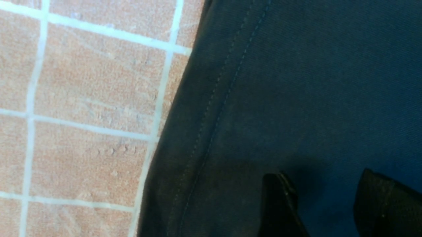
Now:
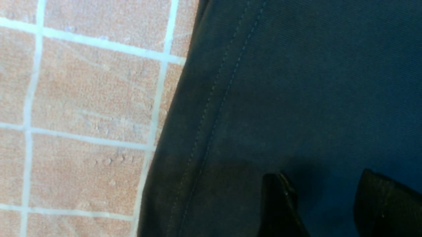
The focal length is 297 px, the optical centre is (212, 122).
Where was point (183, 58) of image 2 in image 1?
[189, 48]
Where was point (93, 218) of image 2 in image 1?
[94, 209]
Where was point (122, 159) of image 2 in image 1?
[125, 149]
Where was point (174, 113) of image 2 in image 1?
[178, 104]
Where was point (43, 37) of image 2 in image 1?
[48, 23]
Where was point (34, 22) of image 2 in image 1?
[39, 7]
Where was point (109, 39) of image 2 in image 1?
[115, 27]
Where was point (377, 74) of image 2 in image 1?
[384, 70]
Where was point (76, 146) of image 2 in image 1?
[78, 135]
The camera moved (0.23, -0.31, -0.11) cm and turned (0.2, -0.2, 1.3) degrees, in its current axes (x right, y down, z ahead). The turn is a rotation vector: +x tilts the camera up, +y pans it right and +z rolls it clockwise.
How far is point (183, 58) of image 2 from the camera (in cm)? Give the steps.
In image 1: (189, 48)
Lens distortion: small
Corrected for the turn = (189, 48) rotated by (-0.2, 0.2, -1.3) degrees = (188, 50)
Parallax in y = 50 - 58 = -8 px, too small to triangulate
Depth ≈ 12.7 cm
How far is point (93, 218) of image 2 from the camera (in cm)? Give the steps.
In image 1: (94, 209)
Lens distortion: small
Corrected for the turn = (94, 209) rotated by (-0.2, 0.2, -1.3) degrees = (97, 213)
Parallax in y = 213 - 218 = -5 px, too small to triangulate
Depth ≈ 14.1 cm
